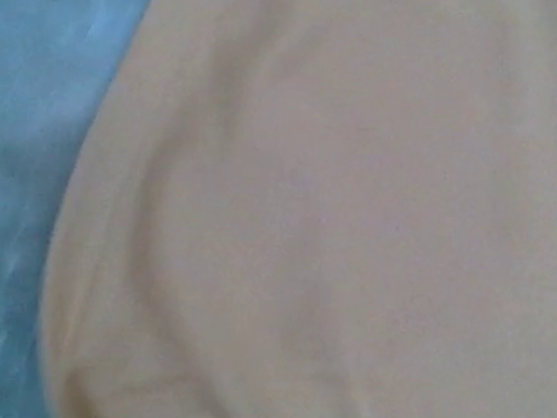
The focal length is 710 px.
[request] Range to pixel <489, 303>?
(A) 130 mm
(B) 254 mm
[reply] (B)
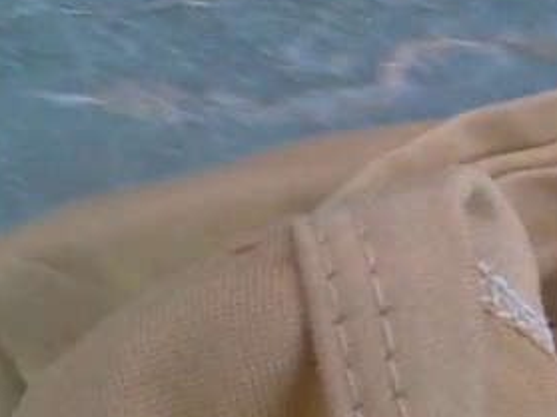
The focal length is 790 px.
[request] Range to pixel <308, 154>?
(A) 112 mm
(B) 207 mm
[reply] (B)
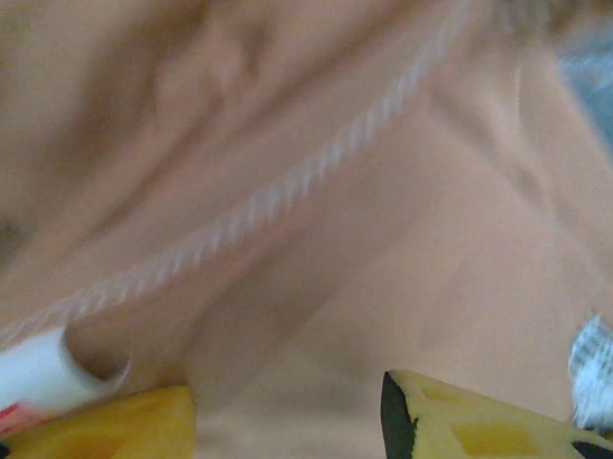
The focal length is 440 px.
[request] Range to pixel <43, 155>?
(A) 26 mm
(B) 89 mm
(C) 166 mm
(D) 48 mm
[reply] (B)
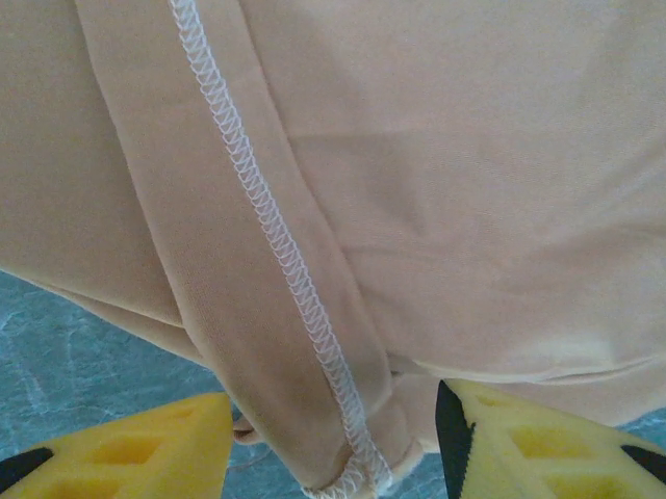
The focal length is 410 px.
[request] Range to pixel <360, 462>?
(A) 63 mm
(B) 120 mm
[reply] (B)
